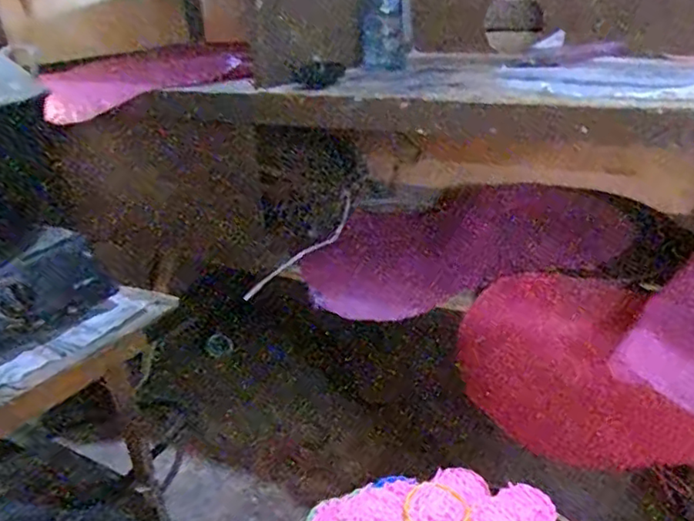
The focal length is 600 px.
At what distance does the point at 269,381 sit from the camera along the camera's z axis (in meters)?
1.298

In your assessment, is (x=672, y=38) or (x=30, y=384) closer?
(x=30, y=384)

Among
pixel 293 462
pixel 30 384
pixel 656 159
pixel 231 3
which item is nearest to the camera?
pixel 30 384

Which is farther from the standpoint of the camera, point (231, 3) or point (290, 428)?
point (231, 3)

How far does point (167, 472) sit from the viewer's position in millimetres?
1266

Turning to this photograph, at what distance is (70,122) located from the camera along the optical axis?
1.037 metres

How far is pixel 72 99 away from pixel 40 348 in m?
0.408

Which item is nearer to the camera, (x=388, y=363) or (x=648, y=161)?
(x=648, y=161)

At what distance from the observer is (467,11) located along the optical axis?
1.386 m

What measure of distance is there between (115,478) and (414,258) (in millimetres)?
700

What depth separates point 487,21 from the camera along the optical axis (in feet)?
4.228

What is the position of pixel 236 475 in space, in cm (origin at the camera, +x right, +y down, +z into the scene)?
(-22.8, 45.4, 126.1)

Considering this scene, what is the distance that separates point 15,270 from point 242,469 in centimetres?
63.2

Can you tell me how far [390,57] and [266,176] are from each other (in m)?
0.301

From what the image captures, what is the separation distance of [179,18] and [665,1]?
113.3 cm

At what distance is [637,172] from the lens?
1.162m

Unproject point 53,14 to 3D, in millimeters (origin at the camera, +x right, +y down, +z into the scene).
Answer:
(-581, -487, 1311)

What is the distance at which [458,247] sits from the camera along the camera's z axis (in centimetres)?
128.1

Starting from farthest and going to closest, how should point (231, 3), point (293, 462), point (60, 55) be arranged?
1. point (231, 3)
2. point (60, 55)
3. point (293, 462)

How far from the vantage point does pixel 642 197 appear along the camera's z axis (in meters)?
1.136

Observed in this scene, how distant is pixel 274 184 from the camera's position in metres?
1.095

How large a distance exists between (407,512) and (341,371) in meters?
0.745

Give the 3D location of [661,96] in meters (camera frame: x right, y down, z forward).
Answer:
(0.365, -0.188, 0.682)
